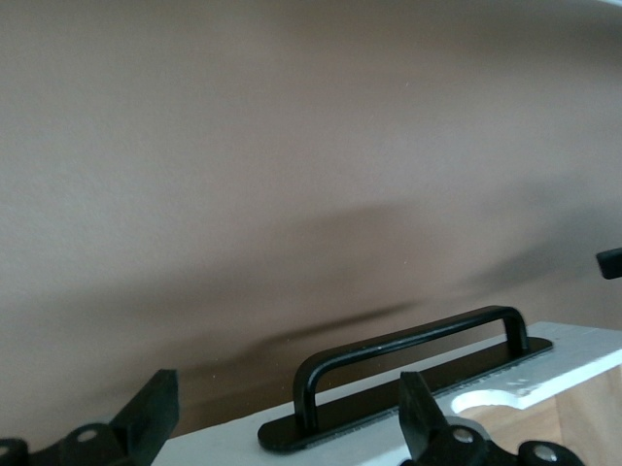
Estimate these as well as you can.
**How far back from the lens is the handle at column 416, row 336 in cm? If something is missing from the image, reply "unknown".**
24.2

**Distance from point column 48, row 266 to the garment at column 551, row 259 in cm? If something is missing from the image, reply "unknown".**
unknown

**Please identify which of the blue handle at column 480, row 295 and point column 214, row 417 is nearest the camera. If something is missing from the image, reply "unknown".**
unknown

